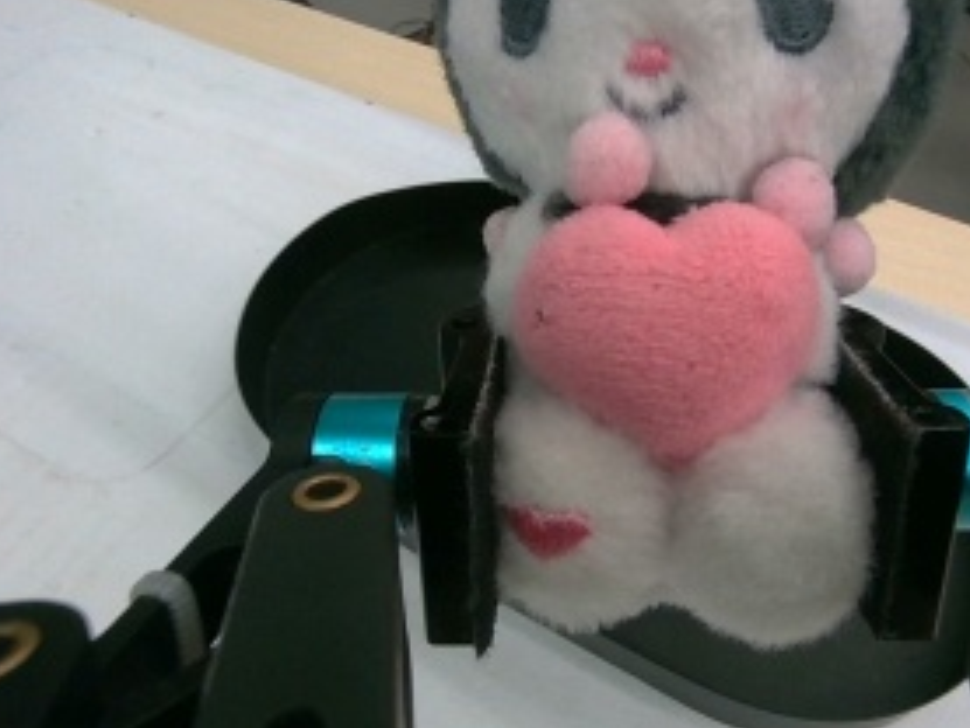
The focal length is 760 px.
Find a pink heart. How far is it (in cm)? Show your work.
Pixel: (663, 313)
Edge pixels: (555, 228), (786, 387)
Size in pixels = √((786 - 555)² + (387 - 228)²) = 280 px
Actual size ≈ 3.0 cm
Distance from the camera = focal length · actual size / size in pixels = 760 · 3.0 / 280 = 8.1 cm
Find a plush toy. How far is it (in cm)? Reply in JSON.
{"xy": [695, 54], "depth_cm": 7.8}
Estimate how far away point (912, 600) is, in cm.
7.9
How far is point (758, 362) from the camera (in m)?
0.078
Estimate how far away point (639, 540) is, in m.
0.082
